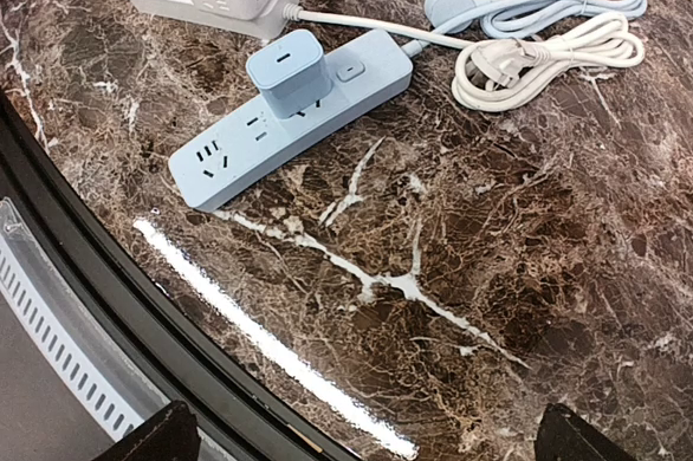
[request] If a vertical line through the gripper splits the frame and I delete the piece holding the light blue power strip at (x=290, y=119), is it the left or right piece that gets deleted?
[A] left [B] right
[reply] A
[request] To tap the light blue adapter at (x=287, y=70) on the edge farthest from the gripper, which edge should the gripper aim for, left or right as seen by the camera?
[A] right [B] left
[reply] B
